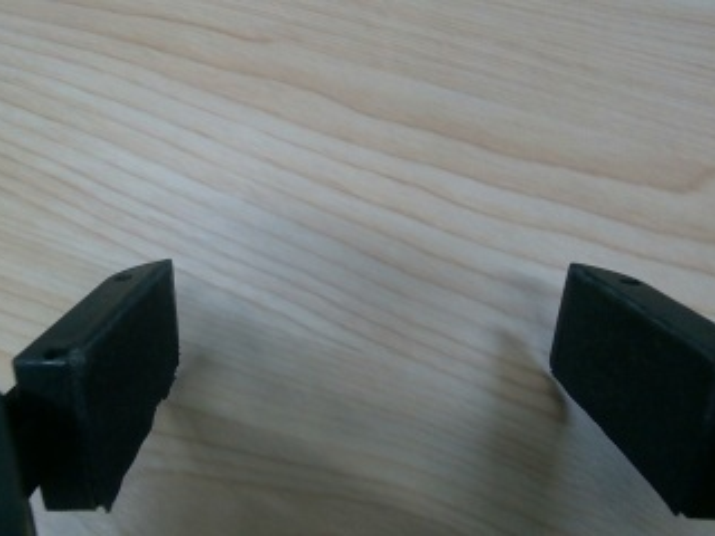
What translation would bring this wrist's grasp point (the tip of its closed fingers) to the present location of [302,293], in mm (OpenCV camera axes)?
(-12, 0, 1)

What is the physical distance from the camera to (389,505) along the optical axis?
0.314 feet

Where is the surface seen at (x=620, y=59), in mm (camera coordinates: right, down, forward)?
(82, -65, 158)

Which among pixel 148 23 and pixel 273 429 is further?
pixel 148 23

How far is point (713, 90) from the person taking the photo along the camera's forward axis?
15.4 cm

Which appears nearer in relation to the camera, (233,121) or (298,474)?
(298,474)

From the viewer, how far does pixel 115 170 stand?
12.5cm

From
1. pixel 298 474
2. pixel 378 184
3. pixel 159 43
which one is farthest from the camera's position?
pixel 159 43

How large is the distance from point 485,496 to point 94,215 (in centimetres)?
11.1

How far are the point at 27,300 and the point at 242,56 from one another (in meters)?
0.09

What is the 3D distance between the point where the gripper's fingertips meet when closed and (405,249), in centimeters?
1.8

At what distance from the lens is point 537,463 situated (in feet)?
0.33

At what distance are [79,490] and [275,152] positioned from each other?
0.310 feet

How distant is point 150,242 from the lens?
0.381 ft

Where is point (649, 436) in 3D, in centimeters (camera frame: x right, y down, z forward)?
(4.2, 2.5, 7.4)

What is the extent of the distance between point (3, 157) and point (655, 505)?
175 mm

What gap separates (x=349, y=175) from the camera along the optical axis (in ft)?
0.42

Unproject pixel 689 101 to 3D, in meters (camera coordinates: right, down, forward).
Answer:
(0.098, -0.049, 0.151)

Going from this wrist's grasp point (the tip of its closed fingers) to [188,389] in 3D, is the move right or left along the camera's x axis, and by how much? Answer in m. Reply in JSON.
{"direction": "left", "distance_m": 0.035}

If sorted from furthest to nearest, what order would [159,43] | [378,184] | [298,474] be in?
[159,43]
[378,184]
[298,474]

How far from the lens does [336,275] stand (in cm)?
11.6

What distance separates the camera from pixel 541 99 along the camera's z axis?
0.485ft

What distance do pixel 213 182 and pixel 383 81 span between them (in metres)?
0.06

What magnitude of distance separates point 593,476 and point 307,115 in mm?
112

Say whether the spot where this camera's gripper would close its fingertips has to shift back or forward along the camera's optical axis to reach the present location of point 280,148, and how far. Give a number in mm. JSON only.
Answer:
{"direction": "forward", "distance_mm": 19}

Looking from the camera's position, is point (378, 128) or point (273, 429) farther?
point (378, 128)

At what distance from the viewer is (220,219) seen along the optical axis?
12.0 centimetres
